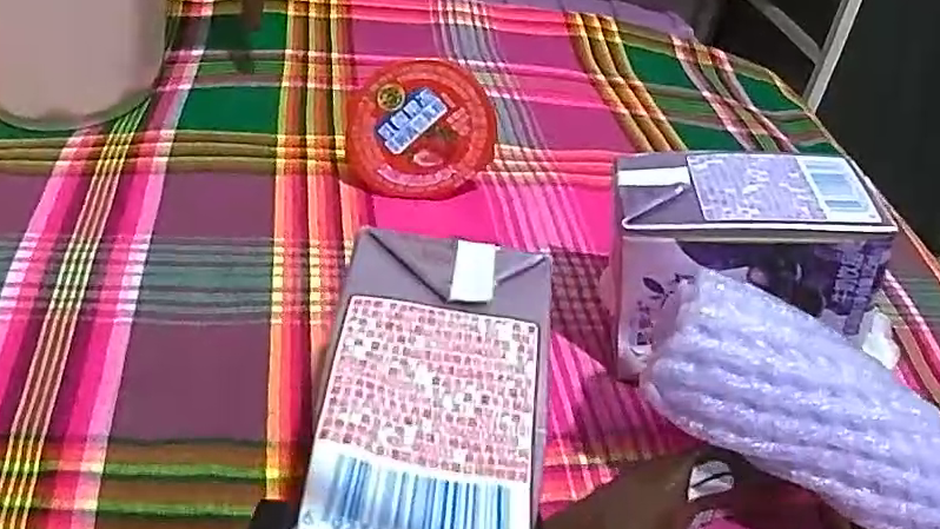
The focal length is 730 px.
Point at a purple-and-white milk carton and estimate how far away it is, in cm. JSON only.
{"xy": [742, 253], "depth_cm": 15.4}
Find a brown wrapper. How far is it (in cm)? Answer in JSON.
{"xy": [624, 506], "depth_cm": 14.5}
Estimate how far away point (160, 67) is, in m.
0.261
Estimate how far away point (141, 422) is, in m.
0.158
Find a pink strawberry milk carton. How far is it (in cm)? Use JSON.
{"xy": [427, 416], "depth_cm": 10.7}
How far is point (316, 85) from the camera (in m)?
0.280
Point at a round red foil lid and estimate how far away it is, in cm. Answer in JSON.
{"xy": [421, 129], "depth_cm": 21.9}
